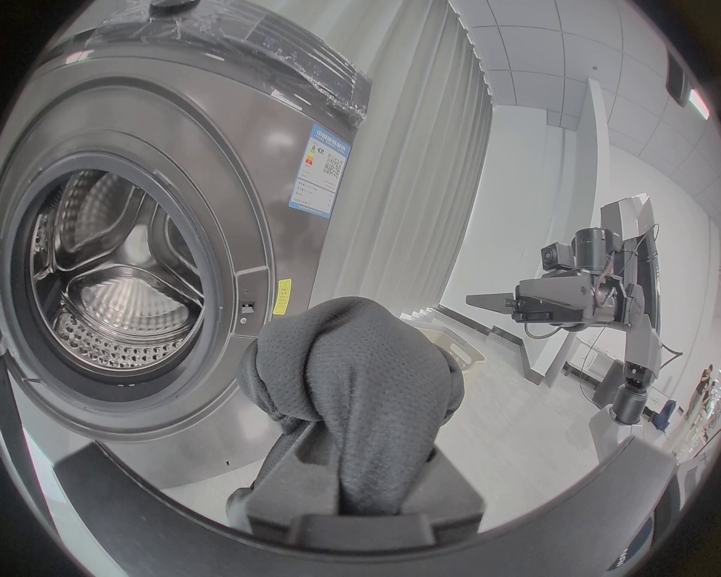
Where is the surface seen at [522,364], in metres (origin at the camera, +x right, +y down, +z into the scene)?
(1.534, 0.713, 1.434)

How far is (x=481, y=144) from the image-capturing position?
1.587m

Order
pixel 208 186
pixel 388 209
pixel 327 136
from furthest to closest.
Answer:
pixel 388 209, pixel 327 136, pixel 208 186

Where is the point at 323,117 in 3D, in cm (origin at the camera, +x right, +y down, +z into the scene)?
(-4.5, -21.2, 19.1)

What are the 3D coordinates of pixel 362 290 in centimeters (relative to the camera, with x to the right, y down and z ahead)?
(1.3, 1.0, 105.5)

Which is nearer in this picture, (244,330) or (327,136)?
(327,136)

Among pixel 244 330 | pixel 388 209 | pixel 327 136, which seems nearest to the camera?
pixel 327 136

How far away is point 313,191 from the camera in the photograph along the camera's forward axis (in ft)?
0.758

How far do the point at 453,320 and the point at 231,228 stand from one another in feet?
7.876

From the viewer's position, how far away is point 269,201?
199 millimetres

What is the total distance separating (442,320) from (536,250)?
4.427 ft

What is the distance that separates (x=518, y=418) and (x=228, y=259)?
134.5 centimetres

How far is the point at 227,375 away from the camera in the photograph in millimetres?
242

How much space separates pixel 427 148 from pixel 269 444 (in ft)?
5.016

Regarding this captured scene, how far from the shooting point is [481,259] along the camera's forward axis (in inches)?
80.18

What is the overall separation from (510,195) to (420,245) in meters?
1.526

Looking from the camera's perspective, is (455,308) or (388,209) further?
(455,308)

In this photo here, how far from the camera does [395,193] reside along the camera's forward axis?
992mm

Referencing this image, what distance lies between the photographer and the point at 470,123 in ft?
4.162

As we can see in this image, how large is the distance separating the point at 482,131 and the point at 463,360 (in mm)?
2337

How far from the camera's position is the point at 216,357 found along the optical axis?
0.223m

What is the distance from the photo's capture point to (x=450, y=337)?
717mm

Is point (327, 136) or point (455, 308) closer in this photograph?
point (327, 136)
